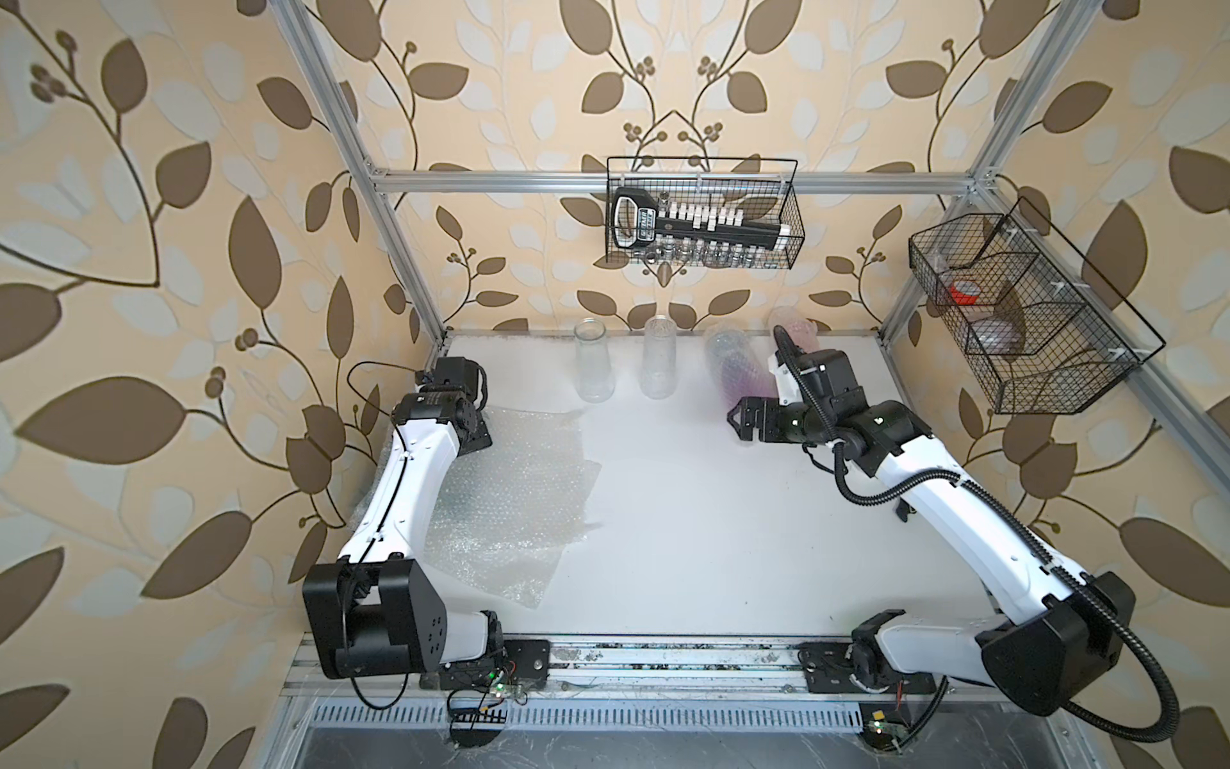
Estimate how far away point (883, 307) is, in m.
1.200
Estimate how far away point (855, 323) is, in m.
1.239
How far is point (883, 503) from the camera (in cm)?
47.9
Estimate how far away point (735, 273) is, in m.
1.136
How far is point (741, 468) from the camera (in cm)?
98.8
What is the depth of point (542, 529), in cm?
88.8
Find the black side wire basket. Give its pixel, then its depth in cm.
(1013, 296), 81.6 cm
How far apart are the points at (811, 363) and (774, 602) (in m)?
0.471
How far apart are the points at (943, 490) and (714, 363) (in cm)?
66.3
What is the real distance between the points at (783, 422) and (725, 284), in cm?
55.8
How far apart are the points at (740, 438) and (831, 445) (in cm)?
17.6
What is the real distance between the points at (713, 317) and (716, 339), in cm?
14.5
